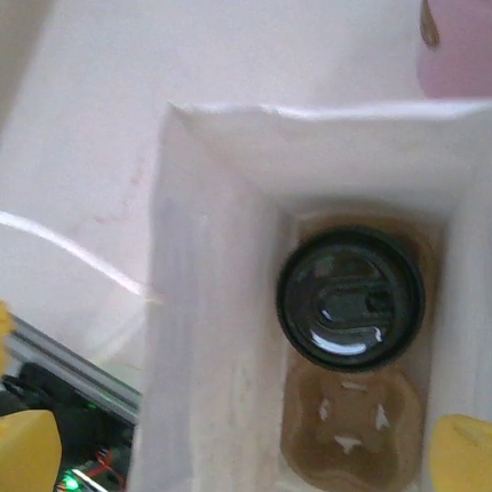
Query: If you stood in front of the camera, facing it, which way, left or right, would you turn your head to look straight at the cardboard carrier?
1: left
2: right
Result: 1
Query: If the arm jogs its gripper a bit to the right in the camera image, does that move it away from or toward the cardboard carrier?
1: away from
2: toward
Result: 2
